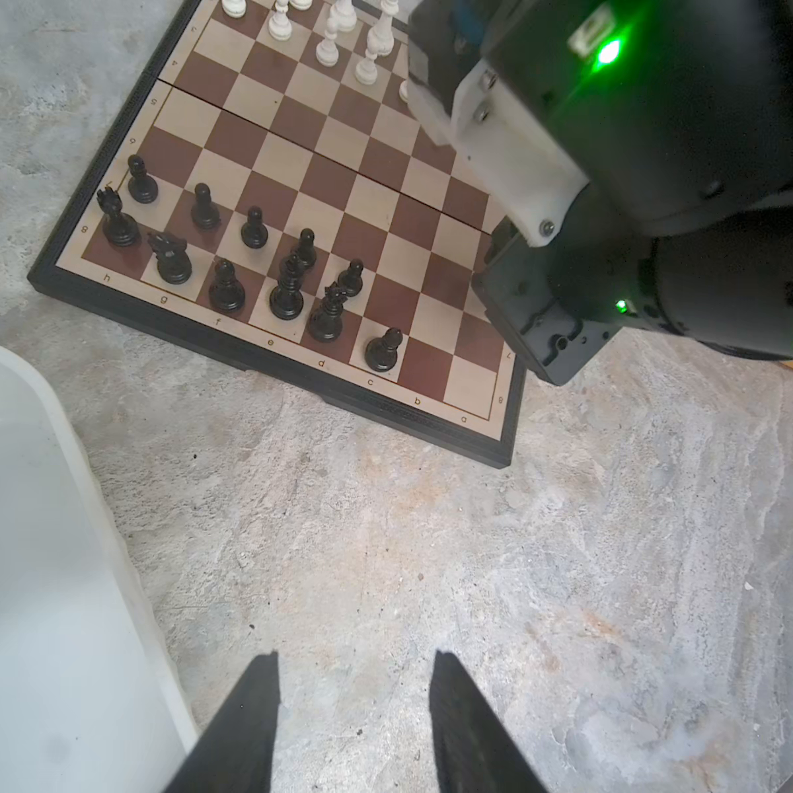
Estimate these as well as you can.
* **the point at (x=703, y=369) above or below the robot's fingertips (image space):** above
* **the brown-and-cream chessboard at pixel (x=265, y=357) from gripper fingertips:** 18.9 centimetres
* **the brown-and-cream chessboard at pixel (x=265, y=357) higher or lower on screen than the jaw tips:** higher
